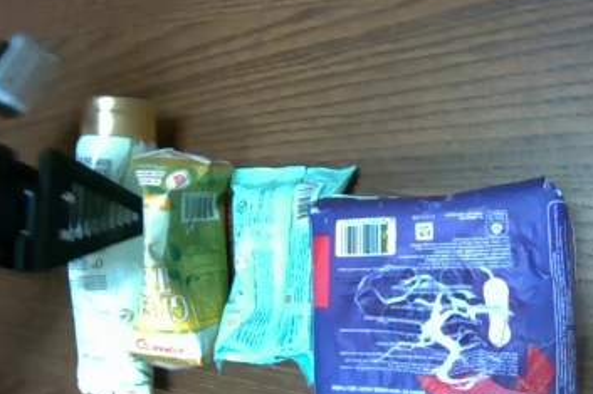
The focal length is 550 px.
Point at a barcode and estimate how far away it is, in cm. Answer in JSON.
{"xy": [363, 233], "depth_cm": 27.5}
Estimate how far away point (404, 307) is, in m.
0.261
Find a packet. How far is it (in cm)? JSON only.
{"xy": [266, 329], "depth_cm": 32.3}
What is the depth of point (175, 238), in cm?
33.0
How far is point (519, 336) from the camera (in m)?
0.243
